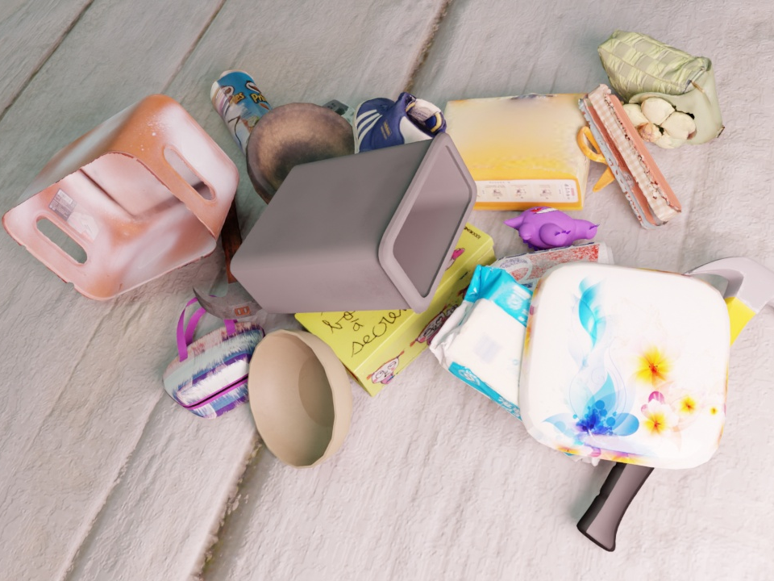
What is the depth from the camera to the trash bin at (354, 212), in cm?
82.7
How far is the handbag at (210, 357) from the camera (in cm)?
93.1
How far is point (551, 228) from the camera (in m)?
0.845
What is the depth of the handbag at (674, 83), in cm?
92.3
